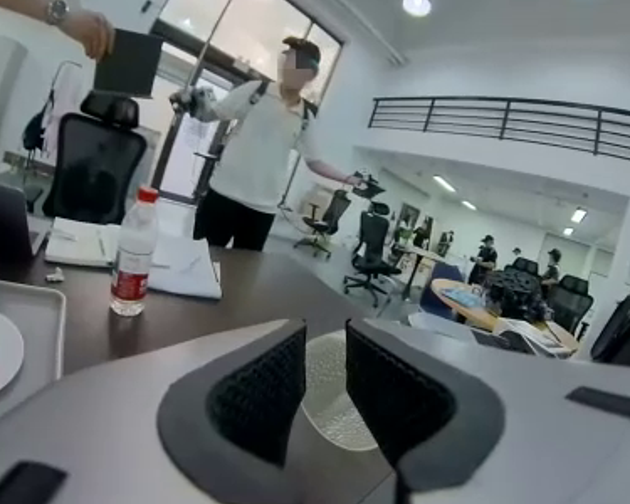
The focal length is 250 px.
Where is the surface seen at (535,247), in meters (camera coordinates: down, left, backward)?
(0.116, -4.135, -3.922)

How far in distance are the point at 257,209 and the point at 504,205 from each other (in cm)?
498.8

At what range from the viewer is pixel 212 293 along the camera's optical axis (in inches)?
22.27

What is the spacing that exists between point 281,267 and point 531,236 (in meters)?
5.227

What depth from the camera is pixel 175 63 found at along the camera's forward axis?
288.1cm

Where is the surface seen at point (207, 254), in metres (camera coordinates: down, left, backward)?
(0.015, 0.324, -0.749)

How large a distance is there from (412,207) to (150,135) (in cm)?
555.0

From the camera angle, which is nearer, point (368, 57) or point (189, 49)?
point (189, 49)

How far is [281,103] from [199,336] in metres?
1.036

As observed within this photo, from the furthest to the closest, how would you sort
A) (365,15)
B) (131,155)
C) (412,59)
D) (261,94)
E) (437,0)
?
(412,59), (365,15), (437,0), (131,155), (261,94)

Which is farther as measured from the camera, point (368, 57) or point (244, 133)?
point (368, 57)

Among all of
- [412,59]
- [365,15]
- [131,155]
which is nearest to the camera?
[131,155]

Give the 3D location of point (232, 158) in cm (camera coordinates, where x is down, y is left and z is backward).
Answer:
(-42.1, 38.8, -109.5)

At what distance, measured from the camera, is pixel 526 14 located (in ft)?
7.062

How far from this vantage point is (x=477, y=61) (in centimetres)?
332.7

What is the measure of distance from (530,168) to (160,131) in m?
5.625

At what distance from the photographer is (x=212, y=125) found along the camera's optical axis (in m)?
3.702

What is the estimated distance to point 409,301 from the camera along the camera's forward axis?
11.181 ft

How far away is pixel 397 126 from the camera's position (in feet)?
15.157

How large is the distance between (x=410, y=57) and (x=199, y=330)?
6.355m

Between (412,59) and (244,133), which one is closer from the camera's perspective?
(244,133)

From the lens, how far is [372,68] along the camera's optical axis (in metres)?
4.580

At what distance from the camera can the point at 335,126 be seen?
184.45 inches
